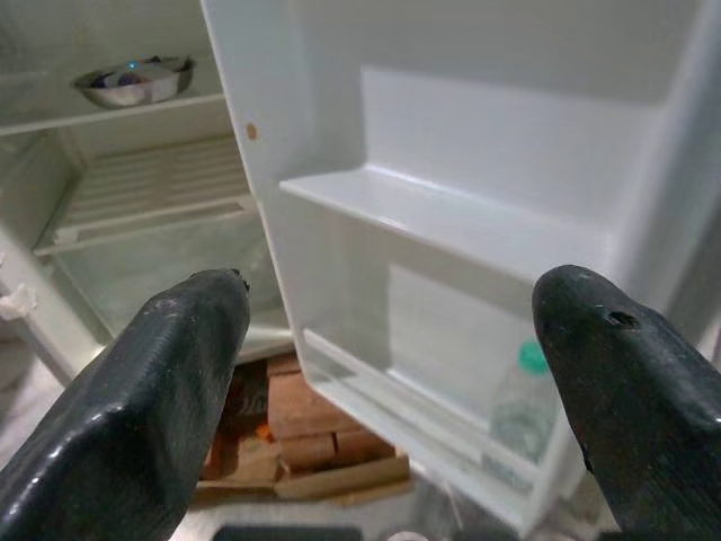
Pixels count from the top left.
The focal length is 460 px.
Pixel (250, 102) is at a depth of 39.4 cm.
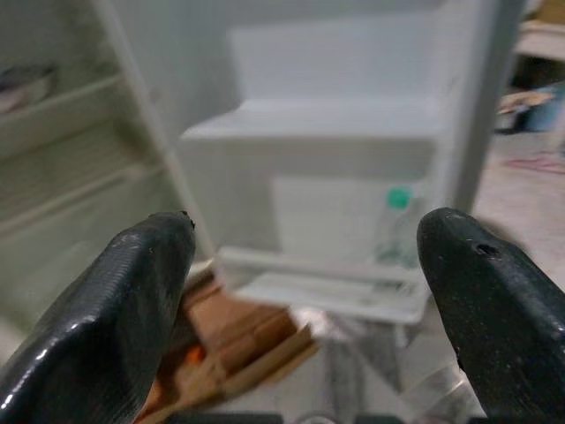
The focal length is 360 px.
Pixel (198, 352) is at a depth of 85.6 cm.
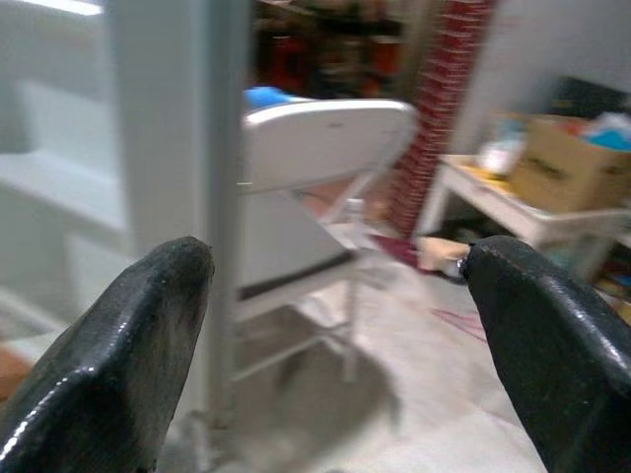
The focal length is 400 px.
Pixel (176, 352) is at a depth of 7.9 cm.
